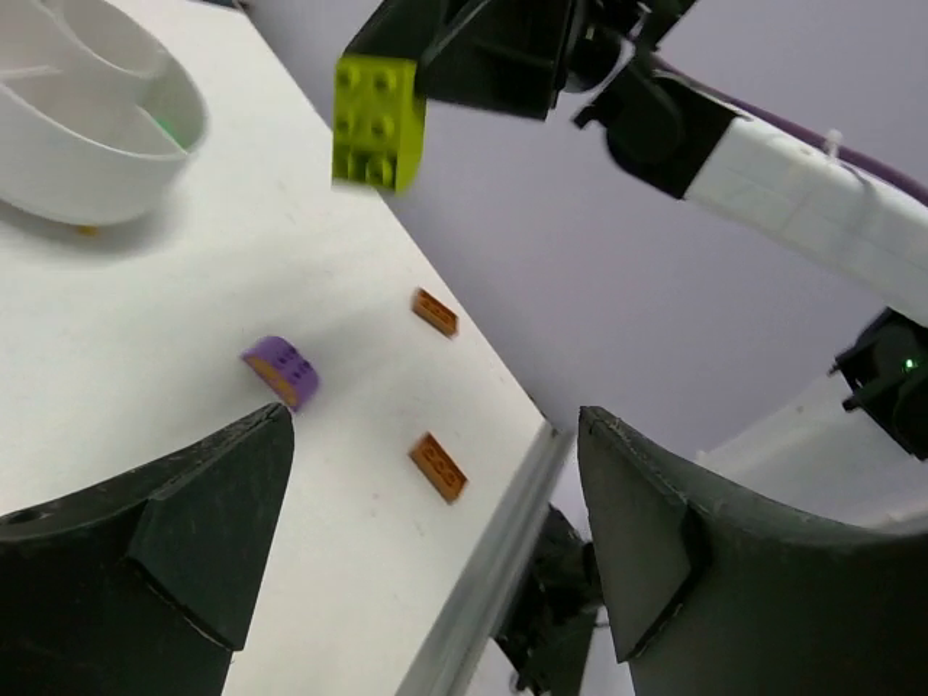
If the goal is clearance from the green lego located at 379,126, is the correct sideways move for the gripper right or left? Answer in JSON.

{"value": "right"}

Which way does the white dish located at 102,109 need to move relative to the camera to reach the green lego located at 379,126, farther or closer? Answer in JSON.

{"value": "closer"}

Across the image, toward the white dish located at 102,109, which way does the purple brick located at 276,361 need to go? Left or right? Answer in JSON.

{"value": "left"}

